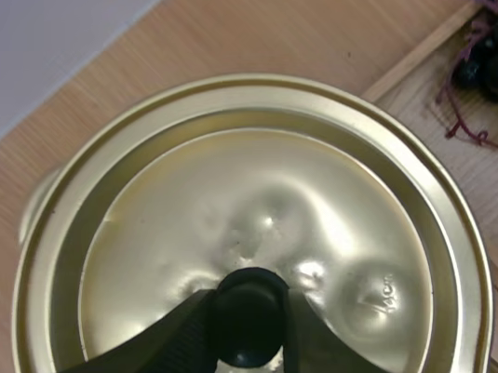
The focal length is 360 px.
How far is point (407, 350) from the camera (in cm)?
14.4
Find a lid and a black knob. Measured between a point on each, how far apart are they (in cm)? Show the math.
Lid: at (291, 206), depth ≈ 14.6 cm
Black knob: at (248, 294), depth ≈ 11.6 cm
Offset across the image ≈ 3.2 cm
Depth offset = 14.6 - 11.6 = 3.0 cm
Distance = √(offset across the image² + depth offset²) = √(3.2² + 3.0²) = 4.4 cm
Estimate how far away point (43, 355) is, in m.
0.135
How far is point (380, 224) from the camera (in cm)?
14.6
